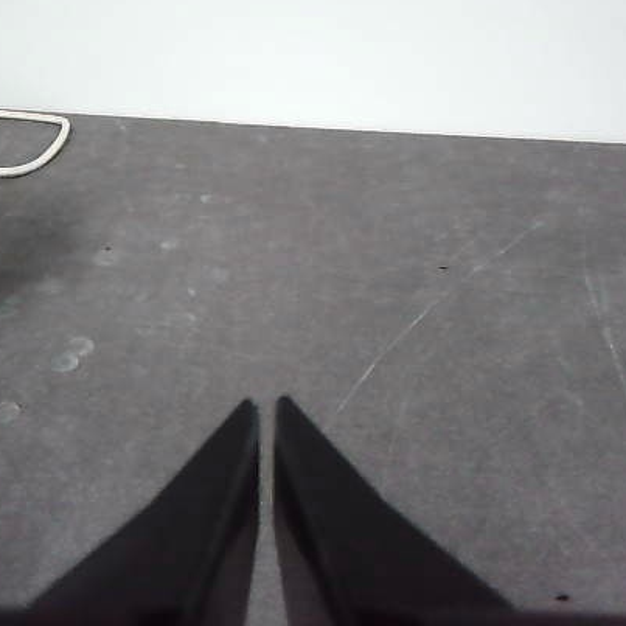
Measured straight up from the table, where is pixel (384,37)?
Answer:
It's 9.7 centimetres up.
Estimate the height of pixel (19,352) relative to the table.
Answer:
It's 0.0 centimetres up.
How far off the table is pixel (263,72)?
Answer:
It's 5.8 centimetres up.
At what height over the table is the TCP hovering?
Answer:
I'd estimate 14.2 centimetres.
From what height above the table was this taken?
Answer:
It's 22.6 centimetres up.
